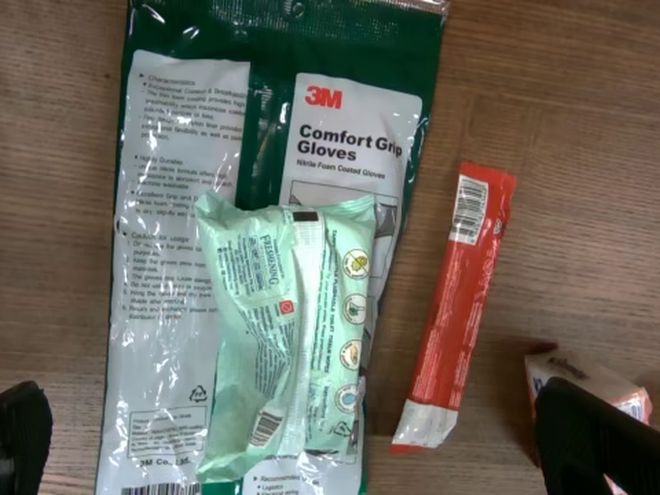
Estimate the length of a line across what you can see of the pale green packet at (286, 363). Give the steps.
Real span ≈ 10.9 cm
Endpoints: (286, 205), (286, 454)
Span in the image = 454 − 205 = 249 px
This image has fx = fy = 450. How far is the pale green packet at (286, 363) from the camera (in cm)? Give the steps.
Depth = focal length × real span / span in the image = 450 × 10.9 / 249 = 19.7 cm
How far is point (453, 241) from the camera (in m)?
0.22
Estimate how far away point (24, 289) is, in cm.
20.7
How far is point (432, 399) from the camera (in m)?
0.22
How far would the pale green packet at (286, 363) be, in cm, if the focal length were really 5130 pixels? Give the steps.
Depth = focal length × real span / span in the image = 5130 × 10.9 / 249 = 224.6 cm
